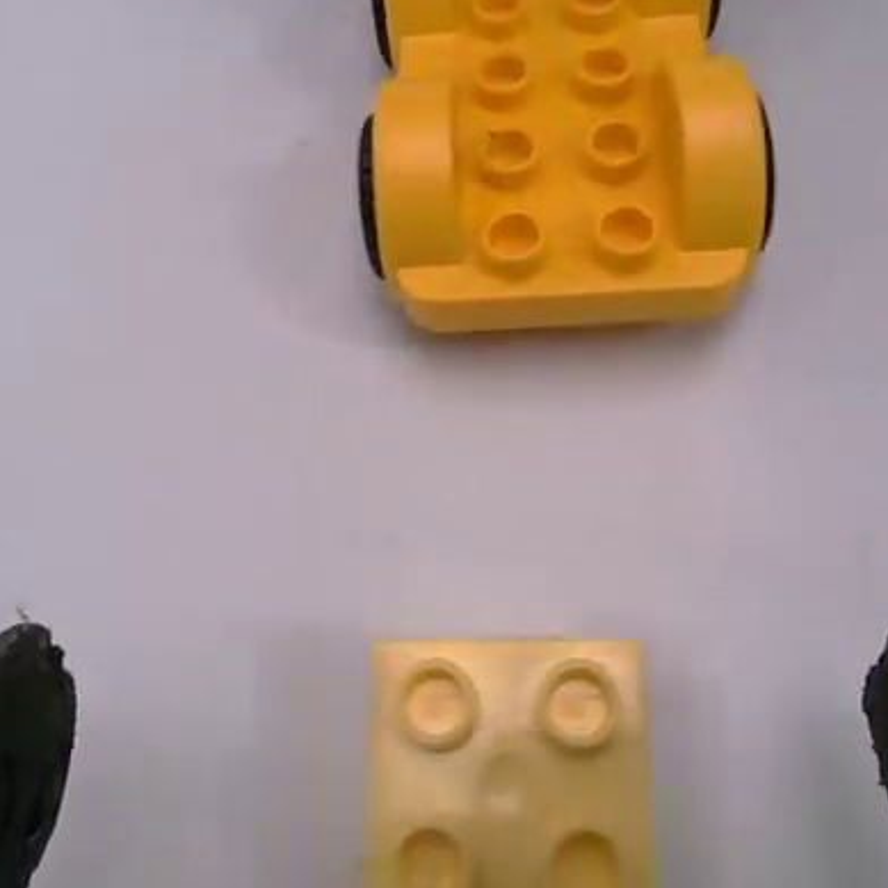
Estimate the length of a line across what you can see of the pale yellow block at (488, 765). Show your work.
True size ≈ 3.1 cm
Edges: (370, 765), (651, 765)
Apparent size = 651 - 370 = 281 px
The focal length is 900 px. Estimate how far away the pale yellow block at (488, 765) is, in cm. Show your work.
Distance from the camera = focal length × true size / apparent size = 900 × 3.1 / 281 = 9.9 cm
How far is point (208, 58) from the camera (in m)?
0.181
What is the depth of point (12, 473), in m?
0.141
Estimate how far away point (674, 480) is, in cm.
13.2
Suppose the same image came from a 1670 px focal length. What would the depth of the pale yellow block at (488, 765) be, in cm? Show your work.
Distance from the camera = focal length × true size / apparent size = 1670 × 3.1 / 281 = 18.4 cm
